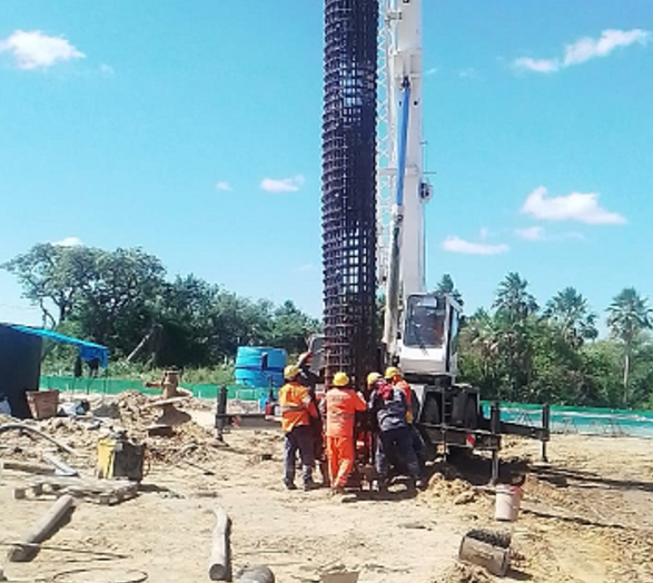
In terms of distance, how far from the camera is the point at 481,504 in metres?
10.4

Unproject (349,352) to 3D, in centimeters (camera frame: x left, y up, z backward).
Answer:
(-34, -89, -1220)

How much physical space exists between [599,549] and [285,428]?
14.6 ft

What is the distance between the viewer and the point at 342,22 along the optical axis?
12.4 m

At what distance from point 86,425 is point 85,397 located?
511 inches

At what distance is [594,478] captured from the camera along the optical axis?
50.0 feet

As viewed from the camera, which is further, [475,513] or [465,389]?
[465,389]

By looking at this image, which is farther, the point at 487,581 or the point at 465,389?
the point at 465,389

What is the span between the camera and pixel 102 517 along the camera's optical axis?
8.39 metres

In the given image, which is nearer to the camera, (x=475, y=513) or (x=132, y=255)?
(x=475, y=513)

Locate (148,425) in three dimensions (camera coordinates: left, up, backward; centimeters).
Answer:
(416, -313, -1947)

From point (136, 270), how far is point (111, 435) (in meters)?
58.5

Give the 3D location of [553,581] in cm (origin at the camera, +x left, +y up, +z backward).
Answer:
(-189, -242, -695)

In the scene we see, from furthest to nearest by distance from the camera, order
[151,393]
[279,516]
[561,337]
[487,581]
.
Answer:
[561,337]
[151,393]
[279,516]
[487,581]

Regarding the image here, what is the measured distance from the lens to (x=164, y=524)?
27.1ft

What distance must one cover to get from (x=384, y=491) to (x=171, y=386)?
10441 mm

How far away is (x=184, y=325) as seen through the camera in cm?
6755

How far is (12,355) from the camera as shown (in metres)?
22.7

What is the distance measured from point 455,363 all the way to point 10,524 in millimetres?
8812

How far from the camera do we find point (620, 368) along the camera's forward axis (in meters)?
70.1

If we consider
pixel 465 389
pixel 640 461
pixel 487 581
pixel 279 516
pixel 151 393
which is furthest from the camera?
pixel 151 393

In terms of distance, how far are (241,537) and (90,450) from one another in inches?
289

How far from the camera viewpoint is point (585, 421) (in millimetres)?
30181
